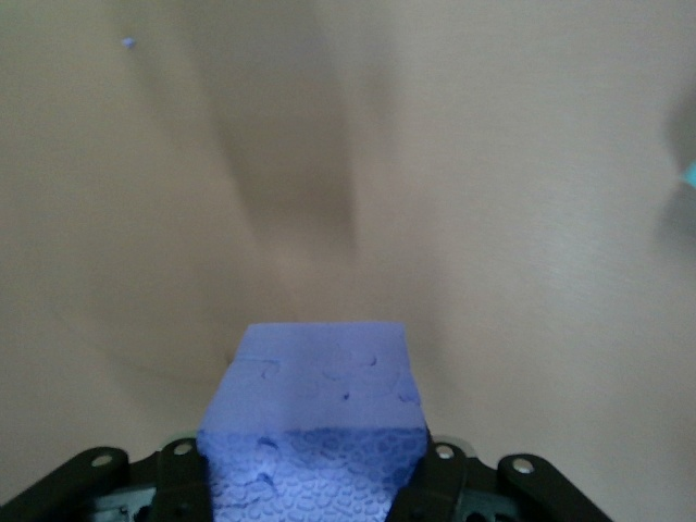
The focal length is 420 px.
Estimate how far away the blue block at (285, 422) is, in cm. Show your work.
Actual span ~ 5.7 cm
Opposite edges: (202, 422), (424, 422)
Span in pixels = 424 - 202 = 222 px
Depth = focal length * actual span / span in pixels = 420 * 5.7 / 222 = 10.8 cm
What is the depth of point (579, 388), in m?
0.28
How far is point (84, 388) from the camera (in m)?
0.36
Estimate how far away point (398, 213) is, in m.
0.25
